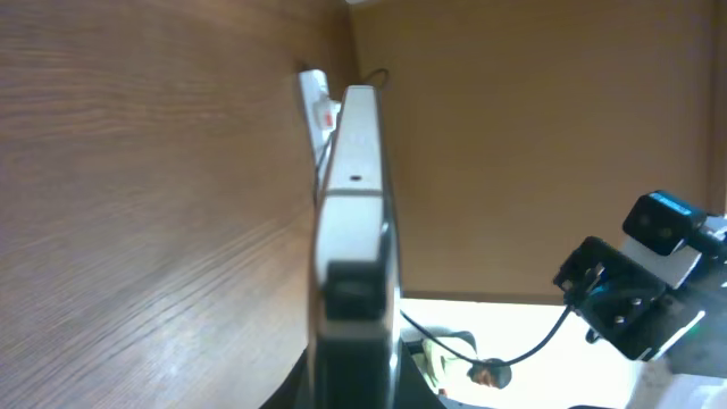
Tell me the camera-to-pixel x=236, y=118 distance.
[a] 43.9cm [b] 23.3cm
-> [a] 43.9cm
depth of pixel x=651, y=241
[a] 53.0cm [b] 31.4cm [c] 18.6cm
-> [b] 31.4cm
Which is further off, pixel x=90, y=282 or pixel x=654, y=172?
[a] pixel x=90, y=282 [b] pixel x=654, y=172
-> [b] pixel x=654, y=172
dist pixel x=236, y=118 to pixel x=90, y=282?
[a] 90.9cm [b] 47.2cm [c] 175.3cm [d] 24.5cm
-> [d] 24.5cm
